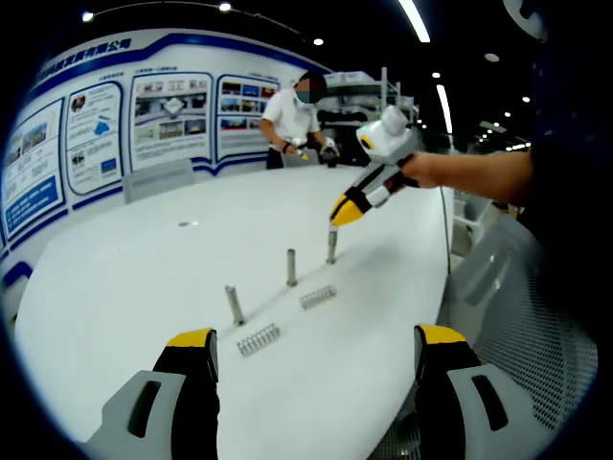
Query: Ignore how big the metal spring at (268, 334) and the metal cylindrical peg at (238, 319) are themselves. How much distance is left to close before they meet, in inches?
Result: ~1.1 inches
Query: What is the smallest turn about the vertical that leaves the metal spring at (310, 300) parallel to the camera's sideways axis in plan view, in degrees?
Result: ~32 degrees
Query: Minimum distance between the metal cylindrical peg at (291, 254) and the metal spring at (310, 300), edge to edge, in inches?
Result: ~1.1 inches
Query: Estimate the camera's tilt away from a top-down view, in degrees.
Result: ~65 degrees
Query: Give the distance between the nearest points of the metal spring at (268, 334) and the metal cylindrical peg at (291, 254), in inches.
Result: ~3.3 inches
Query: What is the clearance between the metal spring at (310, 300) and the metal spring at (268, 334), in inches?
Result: ~2.2 inches
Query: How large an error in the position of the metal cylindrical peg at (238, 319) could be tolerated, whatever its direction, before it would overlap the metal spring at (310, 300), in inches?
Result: ~3.2 inches
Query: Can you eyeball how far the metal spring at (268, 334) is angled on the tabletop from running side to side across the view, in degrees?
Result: ~43 degrees
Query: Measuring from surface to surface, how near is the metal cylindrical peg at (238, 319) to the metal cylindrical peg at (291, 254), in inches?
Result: ~3.6 inches
